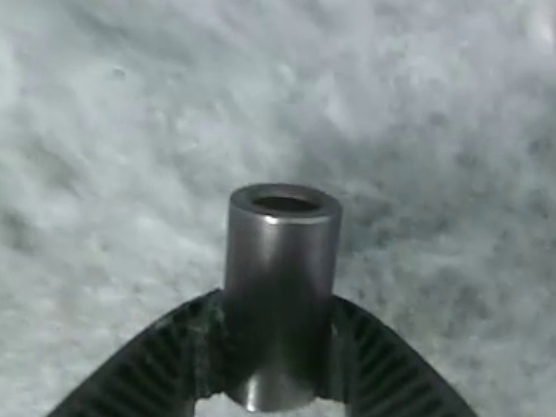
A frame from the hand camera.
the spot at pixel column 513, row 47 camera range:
12.5 cm
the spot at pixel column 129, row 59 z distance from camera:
12.7 cm
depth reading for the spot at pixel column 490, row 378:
14.1 cm
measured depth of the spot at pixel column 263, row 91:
12.8 cm
